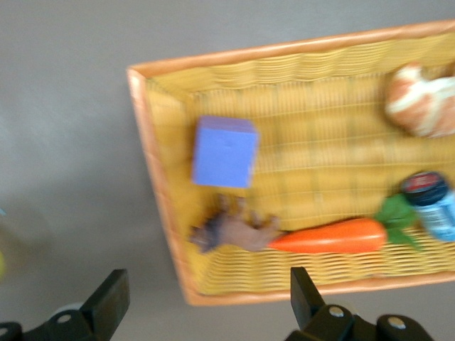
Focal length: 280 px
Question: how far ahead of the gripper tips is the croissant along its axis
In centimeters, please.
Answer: Roughly 13.5cm.

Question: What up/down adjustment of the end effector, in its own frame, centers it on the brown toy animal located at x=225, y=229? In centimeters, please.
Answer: 2.5cm down.

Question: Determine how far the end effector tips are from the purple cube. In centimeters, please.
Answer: Roughly 14.3cm.

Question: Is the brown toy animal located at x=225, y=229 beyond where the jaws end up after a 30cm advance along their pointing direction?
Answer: No.

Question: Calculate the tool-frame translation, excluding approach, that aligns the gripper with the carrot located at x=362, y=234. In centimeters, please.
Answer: 18.0cm right, 4.0cm down.

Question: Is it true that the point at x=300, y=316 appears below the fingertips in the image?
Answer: Yes.

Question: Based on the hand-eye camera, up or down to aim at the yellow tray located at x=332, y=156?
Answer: Up.

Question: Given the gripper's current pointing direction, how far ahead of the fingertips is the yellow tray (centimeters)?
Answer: Roughly 18.8cm.

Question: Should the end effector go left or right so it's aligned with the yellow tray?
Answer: Right.

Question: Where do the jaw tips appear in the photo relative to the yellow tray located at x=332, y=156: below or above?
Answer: Below.

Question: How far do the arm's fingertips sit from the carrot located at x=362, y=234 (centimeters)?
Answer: Roughly 25.3cm.

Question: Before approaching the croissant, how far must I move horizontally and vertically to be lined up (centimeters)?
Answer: 21.2cm right, 11.6cm up.

